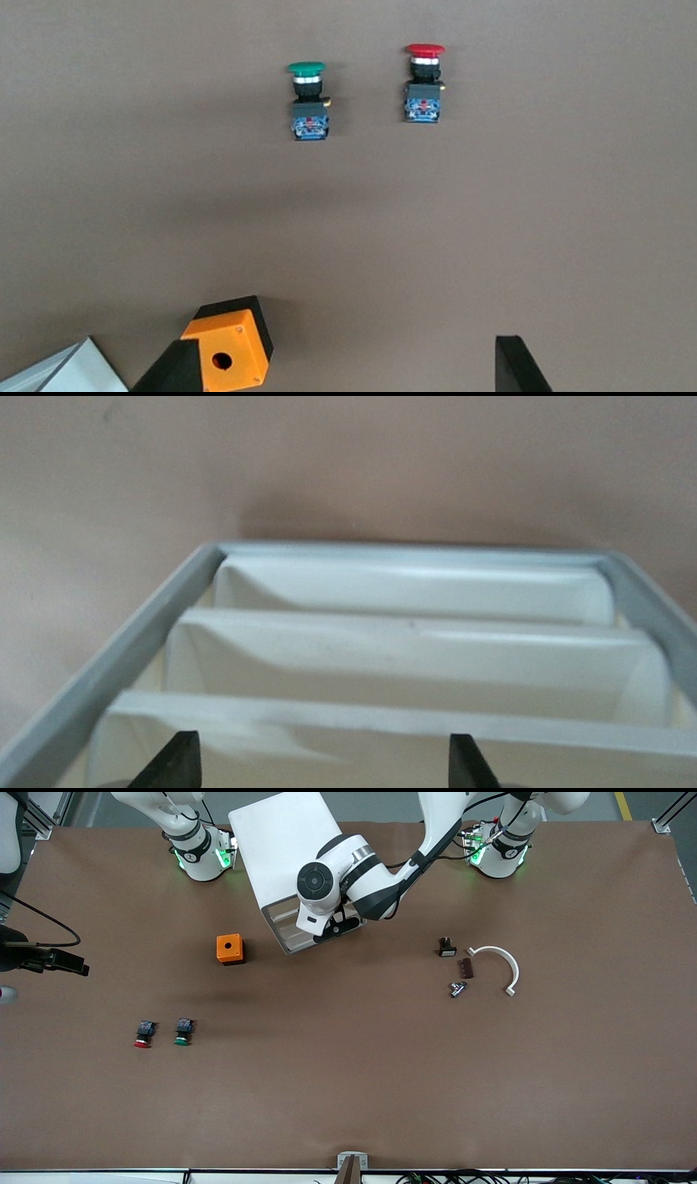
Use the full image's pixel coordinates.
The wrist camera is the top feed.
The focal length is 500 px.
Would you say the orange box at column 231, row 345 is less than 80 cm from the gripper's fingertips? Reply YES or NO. YES.
